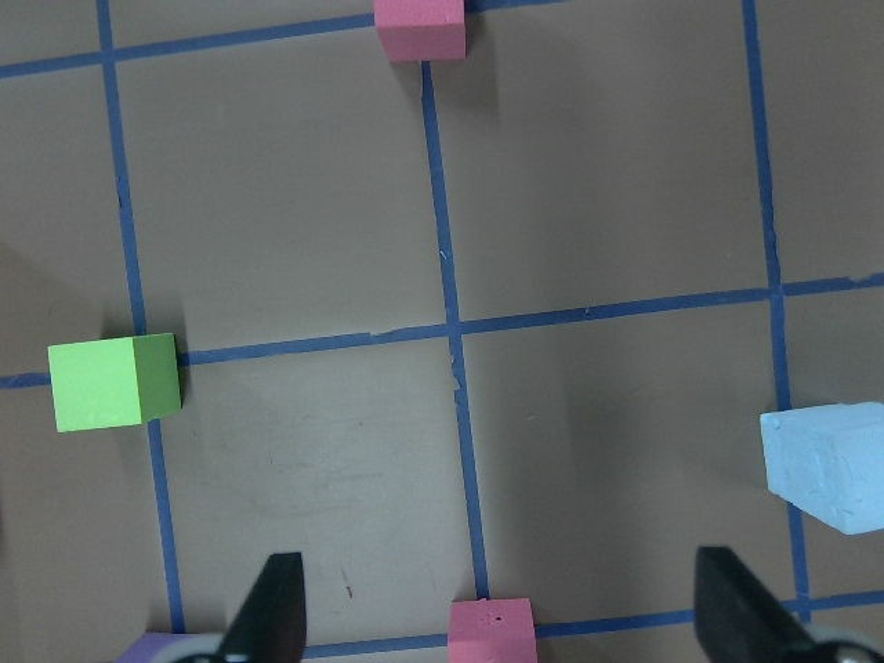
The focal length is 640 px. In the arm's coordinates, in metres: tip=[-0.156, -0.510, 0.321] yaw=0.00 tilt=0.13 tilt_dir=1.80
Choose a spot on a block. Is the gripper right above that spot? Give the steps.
Block: at (112, 383)
Spot straight below the gripper: (480, 416)
Error right in the image ≈ -0.249 m
Error up in the image ≈ 0.034 m
Image right, in the arm's axes = (cos(yaw), sin(yaw)) = (cos(0.00), sin(0.00)) = (1.000, 0.000)
Image up, in the arm's axes = (-sin(yaw), cos(yaw)) = (0.000, 1.000)
Move = error right * image right + error up * image up = -0.249 * (1.000, 0.000) + 0.034 * (0.000, 1.000) = (-0.249, 0.034) m
Target = tip + move = (-0.156, -0.510) + (-0.249, 0.034) = (-0.405, -0.476) m
Length of the move = sqrt((-0.249)^2 + 0.034^2) = 0.251 m
Lined up (within 0.02 m)? 0.251 >= 0.02, so no
